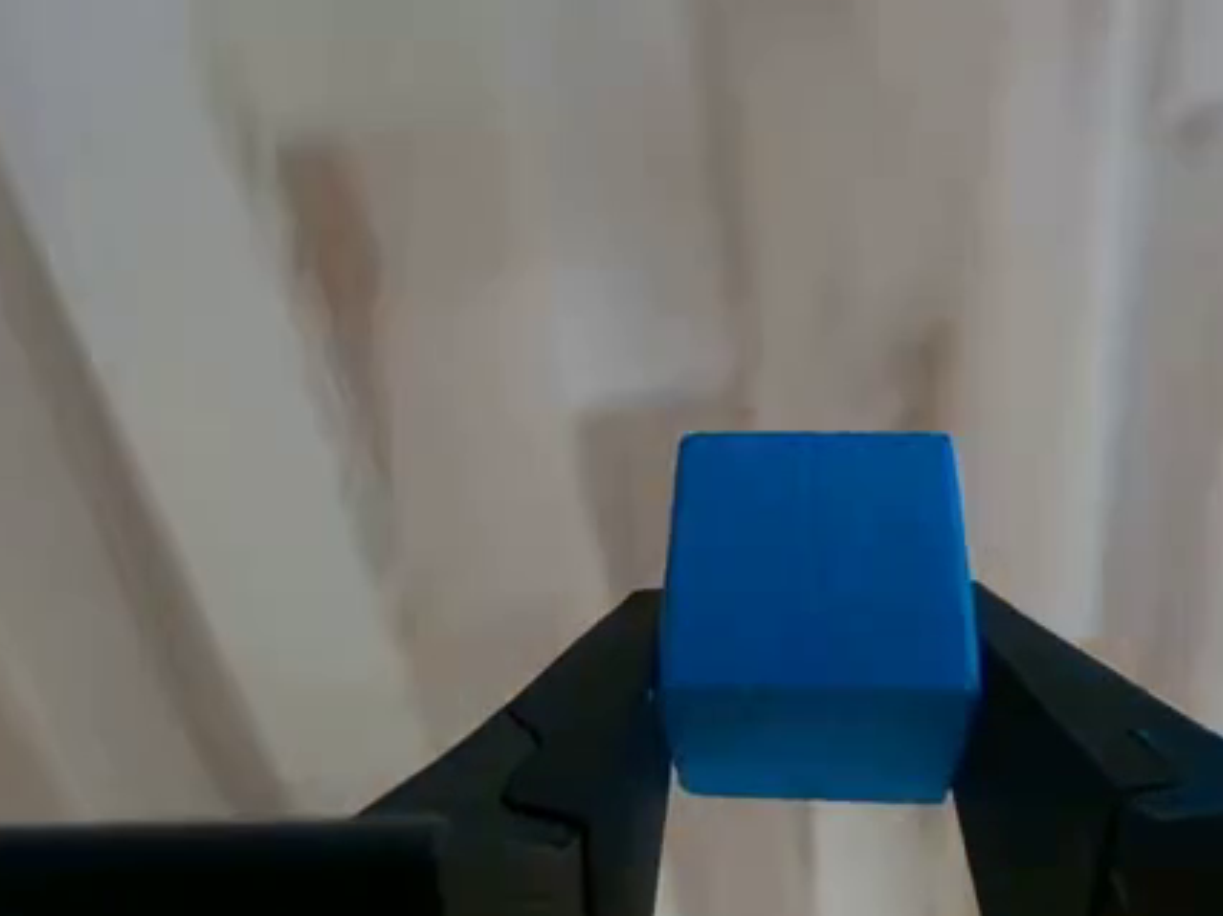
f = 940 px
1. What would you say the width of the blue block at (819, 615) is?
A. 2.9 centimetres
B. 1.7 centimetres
A
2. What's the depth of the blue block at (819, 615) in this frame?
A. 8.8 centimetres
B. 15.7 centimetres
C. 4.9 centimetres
A
